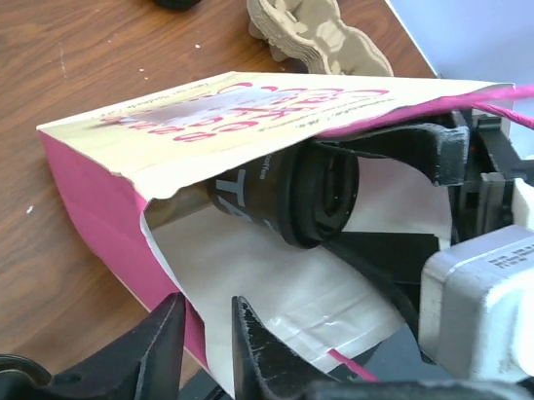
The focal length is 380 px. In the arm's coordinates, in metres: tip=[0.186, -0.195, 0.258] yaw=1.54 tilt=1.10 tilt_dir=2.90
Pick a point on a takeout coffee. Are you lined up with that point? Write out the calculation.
Takeout coffee: pixel (286, 190)
Spot straight below the gripper: (122, 311)
Error right in the image ~ 0.073 m
Error up in the image ~ 0.073 m
Image right, in the arm's axes = (cos(yaw), sin(yaw)) = (cos(1.54), sin(1.54)) = (0.031, 1.000)
Image up, in the arm's axes = (-sin(yaw), cos(yaw)) = (-1.000, 0.031)
Move = error right * image right + error up * image up = 0.073 * (0.031, 1.000) + 0.073 * (-1.000, 0.031) = (-0.071, 0.075) m
Goal = tip + move = (0.186, -0.195) + (-0.071, 0.075) = (0.115, -0.120) m
Length of the move = sqrt((-0.071)**2 + 0.075**2) = 0.103 m
Lined up (within 0.02 m)? 0.103 >= 0.02, so no
